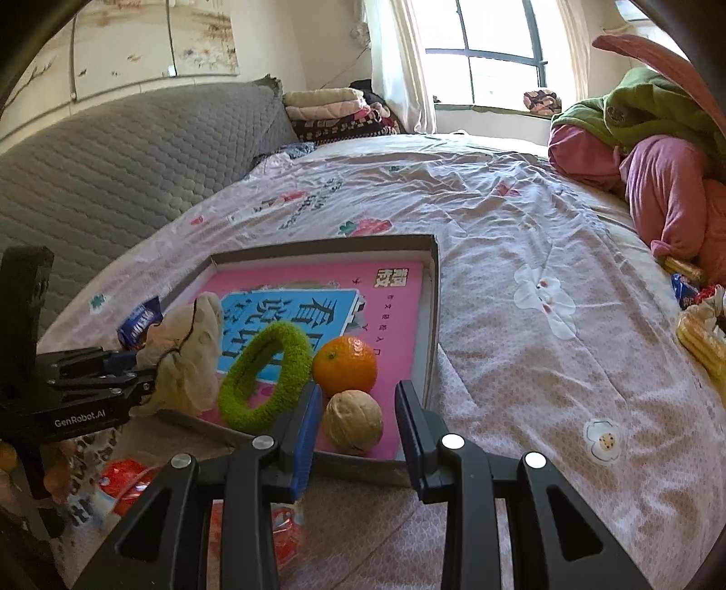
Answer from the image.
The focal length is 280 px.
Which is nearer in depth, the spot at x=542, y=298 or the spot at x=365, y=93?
the spot at x=542, y=298

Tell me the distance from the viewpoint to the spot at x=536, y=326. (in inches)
about 7.3in

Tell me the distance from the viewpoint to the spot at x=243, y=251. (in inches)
about 13.4in

